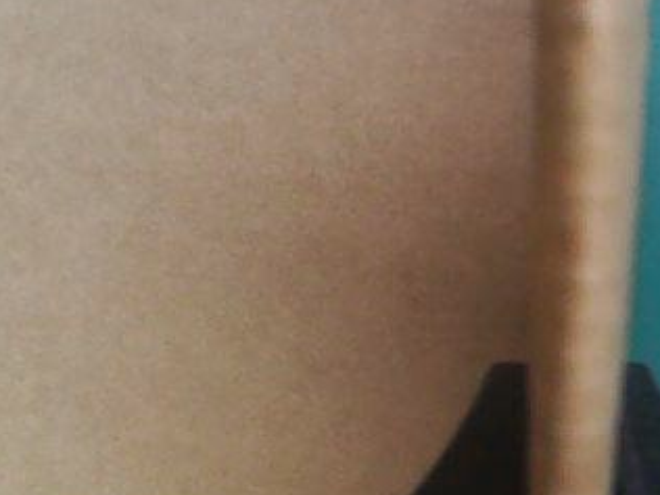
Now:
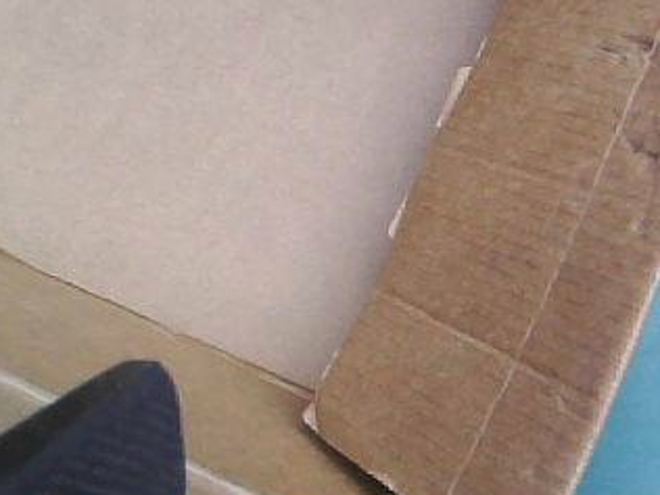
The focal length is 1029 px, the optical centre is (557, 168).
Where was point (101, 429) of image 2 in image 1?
on the gripper
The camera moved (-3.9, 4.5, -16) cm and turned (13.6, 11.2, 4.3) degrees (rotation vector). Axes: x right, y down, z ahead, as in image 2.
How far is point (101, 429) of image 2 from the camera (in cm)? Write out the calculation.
Same point in image 1: it moves with the camera, so can't triangulate
Depth by eye ≈ 10.1 cm
